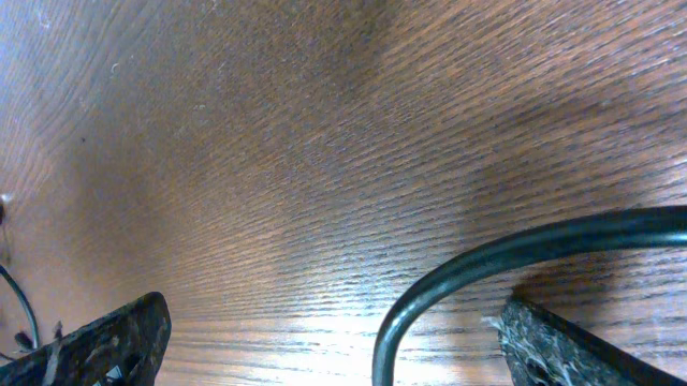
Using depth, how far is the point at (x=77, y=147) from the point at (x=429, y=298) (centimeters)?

20.3

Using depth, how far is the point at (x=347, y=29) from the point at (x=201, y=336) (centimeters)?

17.2

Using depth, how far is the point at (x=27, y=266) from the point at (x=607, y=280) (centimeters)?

45.4

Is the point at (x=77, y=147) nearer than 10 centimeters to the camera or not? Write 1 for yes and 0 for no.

0

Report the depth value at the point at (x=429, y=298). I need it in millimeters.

97

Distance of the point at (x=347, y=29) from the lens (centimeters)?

8.8

